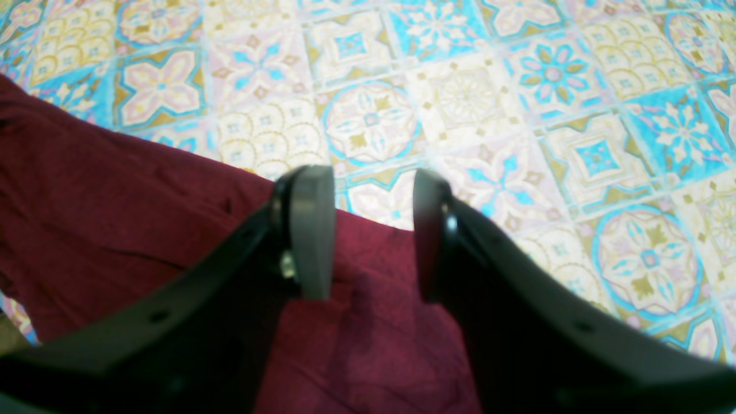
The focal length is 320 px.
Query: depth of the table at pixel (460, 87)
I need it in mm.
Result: 291 millimetres
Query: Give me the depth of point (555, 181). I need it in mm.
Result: 262 millimetres
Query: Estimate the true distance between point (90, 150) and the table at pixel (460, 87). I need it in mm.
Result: 321 millimetres
